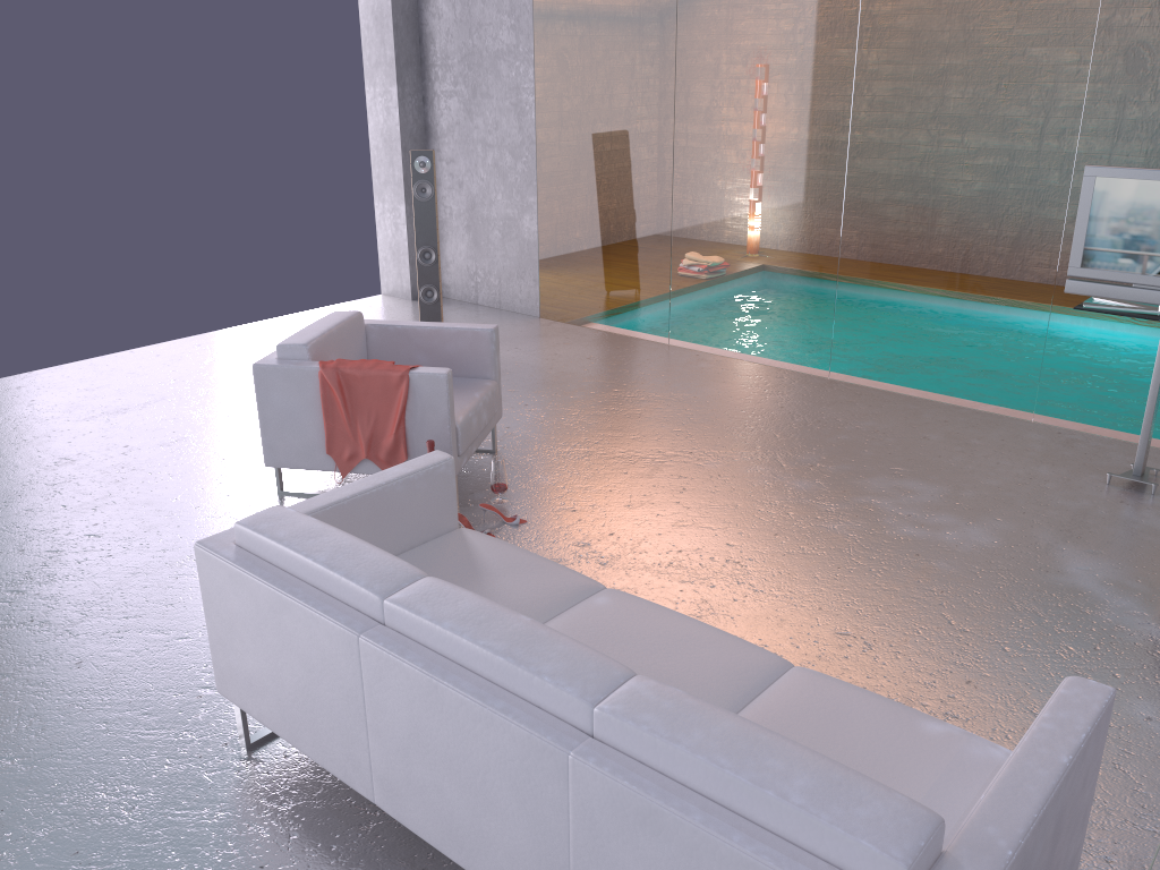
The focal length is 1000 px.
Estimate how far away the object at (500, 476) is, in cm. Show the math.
Endpoints: (496, 455), (496, 502)
Physical span ≈ 23.5 cm
Span in the image = 502 - 455 = 47 px
Distance from the camera = focal length * physical span / span in the image = 1000 * 23.5 / 47 = 500.0 cm
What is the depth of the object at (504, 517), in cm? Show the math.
Endpoints: (479, 504), (525, 523)
Physical span ≈ 24.3 cm
Span in the image = sqrt((525 - 479)^2 + (523 - 504)^2) = 50 px
Distance from the camera = focal length * physical span / span in the image = 1000 * 24.3 / 50 = 486.0 cm
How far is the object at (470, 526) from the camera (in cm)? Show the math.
Endpoints: (458, 514), (494, 536)
Physical span ≈ 20.1 cm
Span in the image = sqrt((494 - 458)^2 + (536 - 514)^2) = 42 px
Distance from the camera = focal length * physical span / span in the image = 1000 * 20.1 / 42 = 478.6 cm
